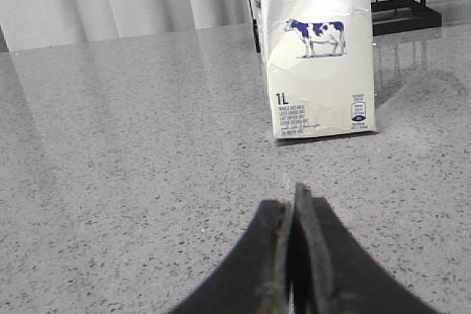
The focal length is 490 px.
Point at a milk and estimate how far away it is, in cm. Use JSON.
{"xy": [311, 18], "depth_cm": 32.1}
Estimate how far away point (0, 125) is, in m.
0.467
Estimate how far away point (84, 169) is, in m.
0.360
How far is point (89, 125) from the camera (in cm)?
44.0
